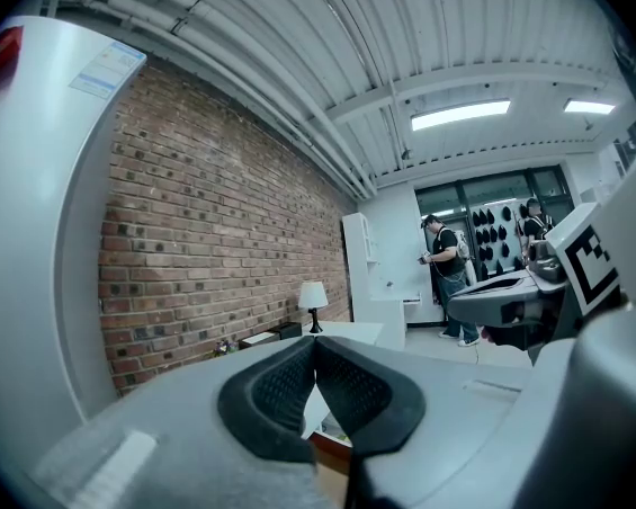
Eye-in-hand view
- How much farther into the scene does the spot at pixel (336,250) lie than the spot at pixel (217,193)? Answer in a sentence.
- The camera's distance to the spot at pixel (336,250) is greater than its distance to the spot at pixel (217,193) by 1.3m.
- How much farther into the scene does the spot at pixel (354,197) lie than the spot at pixel (429,336)? Answer in a sentence.
- The camera's distance to the spot at pixel (354,197) is greater than its distance to the spot at pixel (429,336) by 1.0m.
- How much farther into the scene does the spot at pixel (360,224) lie than the spot at pixel (209,294)? Answer in a sentence.
- The camera's distance to the spot at pixel (360,224) is greater than its distance to the spot at pixel (209,294) by 1.5m.
- Kindly provide the distance between the spot at pixel (354,197) and the spot at pixel (360,224). Answer in a sentence.
- The real-world distance between the spot at pixel (354,197) and the spot at pixel (360,224) is approximately 1.3m.
- How far away does the spot at pixel (268,173) sit from the point where this was shot? Answer in a sentence.
- From the look of it, the spot at pixel (268,173) is 1.3m from the camera.
- Not the pixel distance, the real one: how far is the spot at pixel (209,294) from the spot at pixel (268,173)? Answer in a sentence.
- The spot at pixel (209,294) and the spot at pixel (268,173) are 1.0m apart.
